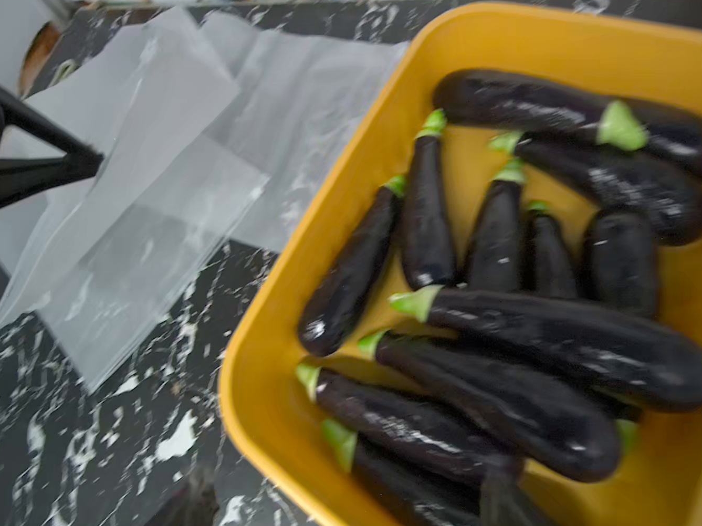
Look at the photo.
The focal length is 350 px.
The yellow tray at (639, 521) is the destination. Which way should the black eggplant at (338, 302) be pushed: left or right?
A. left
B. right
B
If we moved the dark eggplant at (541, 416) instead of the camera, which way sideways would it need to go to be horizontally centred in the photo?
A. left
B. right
A
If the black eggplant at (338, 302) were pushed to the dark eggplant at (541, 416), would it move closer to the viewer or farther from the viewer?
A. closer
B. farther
A
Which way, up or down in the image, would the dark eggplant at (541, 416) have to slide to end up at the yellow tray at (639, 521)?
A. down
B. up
A
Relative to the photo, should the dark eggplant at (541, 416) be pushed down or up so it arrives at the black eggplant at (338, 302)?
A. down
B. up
B
